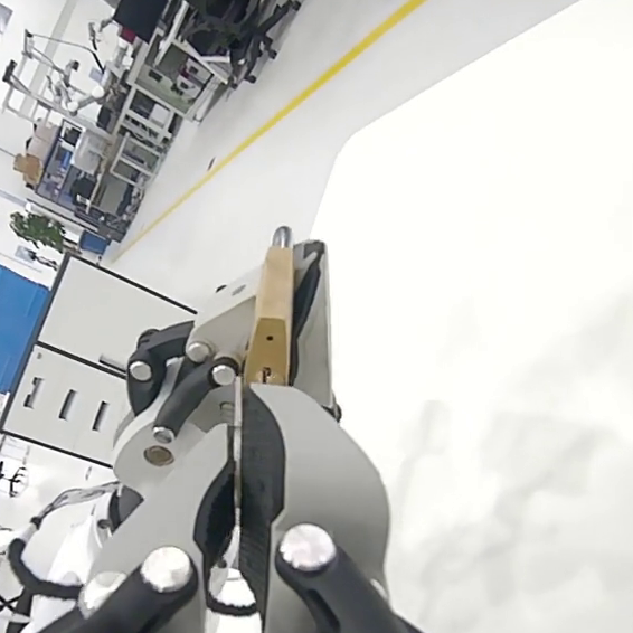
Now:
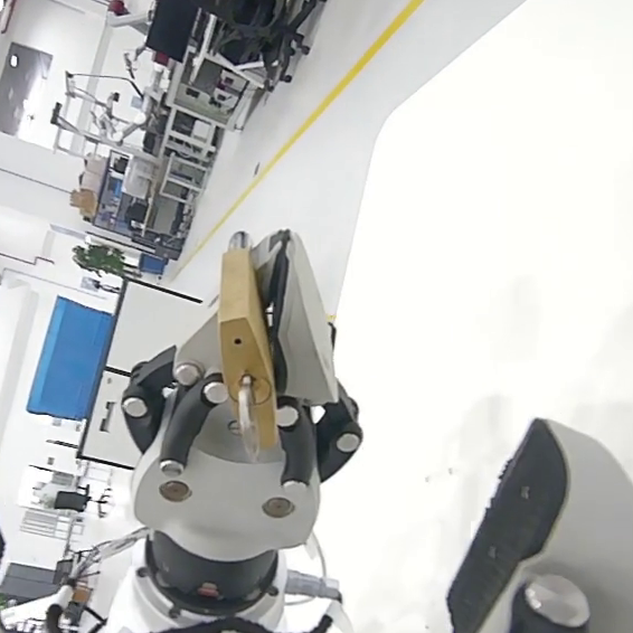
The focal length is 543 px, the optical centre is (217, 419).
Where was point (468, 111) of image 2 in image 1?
[421, 145]
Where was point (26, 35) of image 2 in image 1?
out of view
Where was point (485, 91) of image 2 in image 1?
[439, 130]
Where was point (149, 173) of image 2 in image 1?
[100, 149]
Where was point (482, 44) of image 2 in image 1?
[441, 85]
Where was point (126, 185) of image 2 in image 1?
[76, 157]
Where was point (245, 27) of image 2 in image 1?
[216, 20]
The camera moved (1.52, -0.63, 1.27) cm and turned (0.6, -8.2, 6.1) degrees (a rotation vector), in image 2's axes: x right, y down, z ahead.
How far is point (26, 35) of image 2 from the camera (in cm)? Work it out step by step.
Same point in image 1: out of view, so can't triangulate
Estimated depth ≈ 593.1 cm
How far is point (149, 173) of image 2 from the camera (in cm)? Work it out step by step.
Same point in image 1: (100, 149)
Lens distortion: small
Corrected for the turn = (100, 149) rotated by (-0.6, 8.2, -6.1) degrees = (153, 172)
Parallax in x = 153 - 149 = 4 px, too small to triangulate
Estimated depth ≈ 538.0 cm
